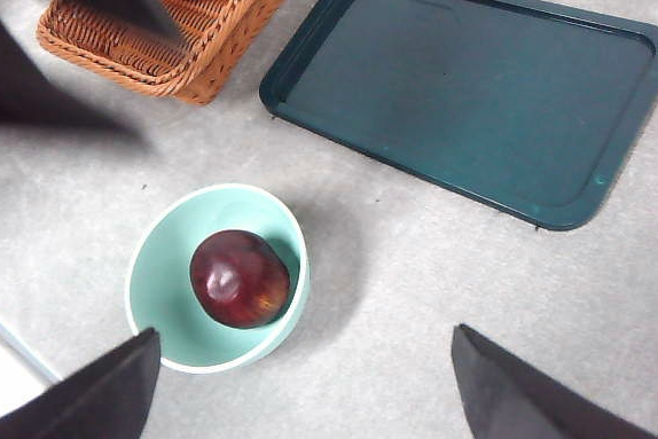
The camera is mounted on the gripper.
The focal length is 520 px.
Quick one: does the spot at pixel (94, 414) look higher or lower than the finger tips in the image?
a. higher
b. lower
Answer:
b
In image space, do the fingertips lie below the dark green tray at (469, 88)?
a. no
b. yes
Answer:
b
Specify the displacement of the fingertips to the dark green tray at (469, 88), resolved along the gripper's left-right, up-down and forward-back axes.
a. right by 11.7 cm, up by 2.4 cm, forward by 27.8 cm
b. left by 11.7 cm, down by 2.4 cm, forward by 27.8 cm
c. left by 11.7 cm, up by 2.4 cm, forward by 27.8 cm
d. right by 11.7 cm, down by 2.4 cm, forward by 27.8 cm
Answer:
a
